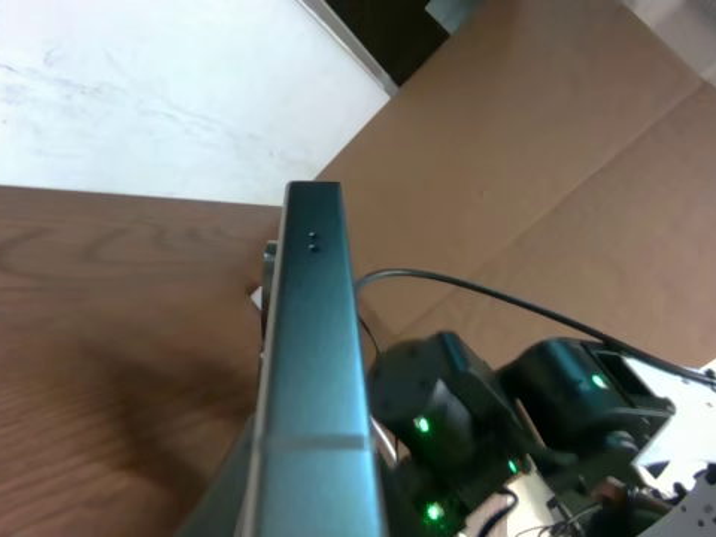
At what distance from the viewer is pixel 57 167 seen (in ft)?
1.827

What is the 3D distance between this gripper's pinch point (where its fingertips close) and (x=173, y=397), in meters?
0.458

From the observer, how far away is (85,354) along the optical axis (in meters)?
0.448

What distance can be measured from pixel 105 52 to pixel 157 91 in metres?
0.097

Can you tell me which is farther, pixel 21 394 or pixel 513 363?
pixel 21 394

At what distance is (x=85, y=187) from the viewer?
619 mm

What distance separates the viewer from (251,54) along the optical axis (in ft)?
2.146

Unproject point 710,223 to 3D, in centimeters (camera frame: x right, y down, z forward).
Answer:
(62.4, -8.1, 90.6)

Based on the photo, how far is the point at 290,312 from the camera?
88mm

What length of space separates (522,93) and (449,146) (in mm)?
173

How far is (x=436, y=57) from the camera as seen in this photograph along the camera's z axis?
1062 millimetres

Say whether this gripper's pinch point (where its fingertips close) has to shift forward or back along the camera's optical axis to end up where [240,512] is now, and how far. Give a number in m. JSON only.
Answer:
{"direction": "back", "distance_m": 0.032}

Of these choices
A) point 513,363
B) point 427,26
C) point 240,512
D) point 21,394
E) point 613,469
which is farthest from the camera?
point 427,26

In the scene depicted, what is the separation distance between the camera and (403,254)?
110.7 centimetres

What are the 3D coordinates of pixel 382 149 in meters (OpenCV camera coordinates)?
(0.053, -0.270, 1.112)

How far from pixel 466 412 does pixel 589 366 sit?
9.9cm

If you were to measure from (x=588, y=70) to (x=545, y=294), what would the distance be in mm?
437

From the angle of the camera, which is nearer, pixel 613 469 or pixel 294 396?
pixel 294 396

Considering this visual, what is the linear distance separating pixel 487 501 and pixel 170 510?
0.883ft

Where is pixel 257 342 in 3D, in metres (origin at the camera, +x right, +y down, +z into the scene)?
(-0.150, 0.109, 0.704)

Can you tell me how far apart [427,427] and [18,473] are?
29.7cm

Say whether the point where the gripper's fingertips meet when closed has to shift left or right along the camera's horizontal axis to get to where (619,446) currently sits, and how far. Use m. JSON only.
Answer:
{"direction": "right", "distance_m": 0.160}

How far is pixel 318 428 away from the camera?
0.069 metres

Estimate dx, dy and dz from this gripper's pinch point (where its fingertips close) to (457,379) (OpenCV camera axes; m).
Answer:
(0.063, 0.028, 0.181)

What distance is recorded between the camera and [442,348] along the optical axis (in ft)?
0.961

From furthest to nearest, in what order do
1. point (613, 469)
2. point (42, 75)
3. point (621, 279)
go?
point (621, 279)
point (42, 75)
point (613, 469)

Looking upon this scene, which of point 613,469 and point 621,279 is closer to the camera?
point 613,469
